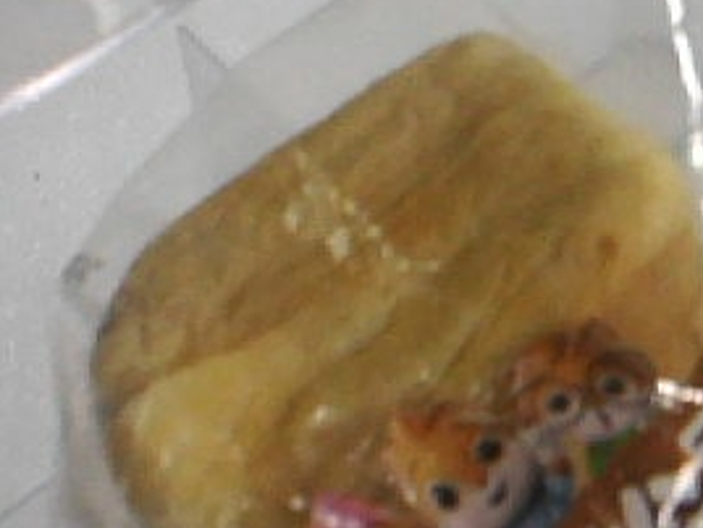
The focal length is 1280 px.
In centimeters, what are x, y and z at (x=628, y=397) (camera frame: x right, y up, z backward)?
(2.7, -1.3, -12.6)

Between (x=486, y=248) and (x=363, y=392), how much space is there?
0.022 m

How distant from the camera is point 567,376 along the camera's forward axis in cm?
12.8

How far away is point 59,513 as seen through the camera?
0.295 metres

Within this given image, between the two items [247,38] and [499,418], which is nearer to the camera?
[499,418]

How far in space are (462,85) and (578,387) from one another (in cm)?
4.5

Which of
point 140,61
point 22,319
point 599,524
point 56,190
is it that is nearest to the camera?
point 599,524

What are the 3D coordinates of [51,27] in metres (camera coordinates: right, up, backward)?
(-0.089, 0.070, -0.384)

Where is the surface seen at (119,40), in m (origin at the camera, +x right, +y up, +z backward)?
(-0.069, 0.066, -0.382)

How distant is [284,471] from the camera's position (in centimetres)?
12.5

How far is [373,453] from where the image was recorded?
0.409 ft

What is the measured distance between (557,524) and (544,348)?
0.73 inches

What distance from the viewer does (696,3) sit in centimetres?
39.0

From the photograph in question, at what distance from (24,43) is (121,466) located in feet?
0.898

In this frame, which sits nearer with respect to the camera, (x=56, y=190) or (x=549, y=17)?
(x=56, y=190)

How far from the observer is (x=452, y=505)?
0.396ft

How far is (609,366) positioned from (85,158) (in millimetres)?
258

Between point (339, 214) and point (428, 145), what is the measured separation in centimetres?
1.4

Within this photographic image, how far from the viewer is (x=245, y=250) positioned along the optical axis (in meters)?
0.144

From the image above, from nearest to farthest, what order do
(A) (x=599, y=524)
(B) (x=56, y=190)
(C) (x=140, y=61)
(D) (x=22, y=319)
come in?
1. (A) (x=599, y=524)
2. (D) (x=22, y=319)
3. (B) (x=56, y=190)
4. (C) (x=140, y=61)

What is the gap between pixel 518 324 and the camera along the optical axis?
132 mm

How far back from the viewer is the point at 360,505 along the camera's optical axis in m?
0.122

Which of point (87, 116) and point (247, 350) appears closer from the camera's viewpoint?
point (247, 350)
